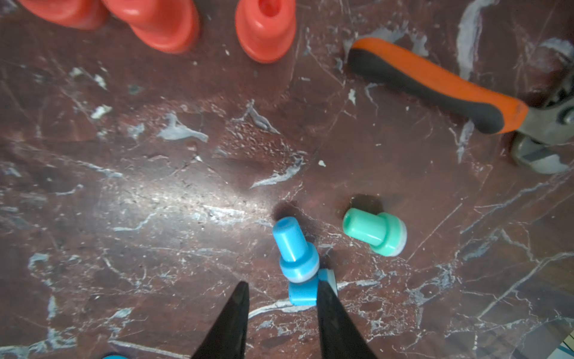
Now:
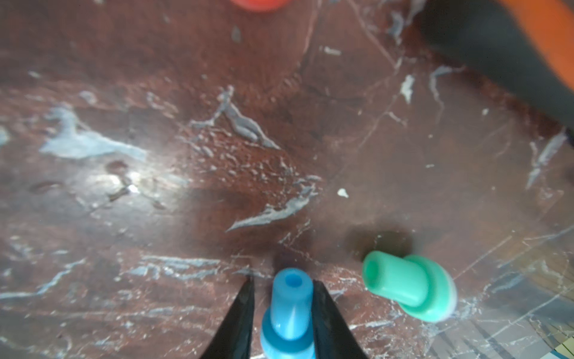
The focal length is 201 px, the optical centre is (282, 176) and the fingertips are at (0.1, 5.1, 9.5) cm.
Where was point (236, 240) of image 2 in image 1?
[255, 196]
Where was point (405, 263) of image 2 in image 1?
[371, 215]
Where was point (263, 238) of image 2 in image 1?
[272, 196]
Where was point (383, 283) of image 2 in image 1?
[353, 225]
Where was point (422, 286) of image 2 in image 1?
[382, 229]
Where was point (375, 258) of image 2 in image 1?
[349, 212]
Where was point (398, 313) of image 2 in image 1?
[382, 273]
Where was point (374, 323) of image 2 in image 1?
[363, 282]
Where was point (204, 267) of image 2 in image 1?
[234, 216]
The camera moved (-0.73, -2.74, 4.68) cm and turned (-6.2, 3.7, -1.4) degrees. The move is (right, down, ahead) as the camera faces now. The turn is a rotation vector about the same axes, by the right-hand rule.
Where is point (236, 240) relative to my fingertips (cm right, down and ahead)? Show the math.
Same point in image 1: (255, 196)
Lens distortion: small
Without the rotation = (255, 196) rotated by (6.2, -3.7, 1.4) degrees = (242, 173)
Parallax in y = 173 − 240 = -67 px
Pixels from centre = 173 − 176 = -3 px
Depth = (focal length × move down − pixels from centre × move ahead) ÷ parallax = (201 × (-2.74) − (-3) × 4.68) ÷ (-67) = (-550.74 − (-14.04)) ÷ (-67) = -536.7 ÷ (-67) = 8.0 cm
Right of the camera ≈ -1.8 cm
Down from the camera ≈ 2.4 cm
From the fingertips = (right, down, depth) − fingertips = (-1.8, 2.4, 8.0) − (0.1, 5.1, 9.5) = (-1.9, -2.7, -1.5) cm
Between the fingers? no
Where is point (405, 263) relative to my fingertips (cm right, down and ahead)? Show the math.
Same point in image 1: (371, 215)
Lens distortion: small
Without the rotation = (371, 215) rotated by (6.2, -3.7, 1.4) degrees = (354, 194)
Parallax in y = 194 − 263 = -69 px
Pixels from centre = 194 − 176 = 18 px
Depth = (focal length × move down − pixels from centre × move ahead) ÷ parallax = (201 × (-2.74) − 18 × 4.68) ÷ (-69) = (-550.74 − 84.24) ÷ (-69) = -634.98 ÷ (-69) = 9.2 cm
Right of the camera ≈ 5.6 cm
Down from the camera ≈ 3.7 cm
From the fingertips = (right, down, depth) − fingertips = (5.6, 3.7, 9.2) − (0.1, 5.1, 9.5) = (5.5, -1.4, -0.3) cm
Between the fingers? no
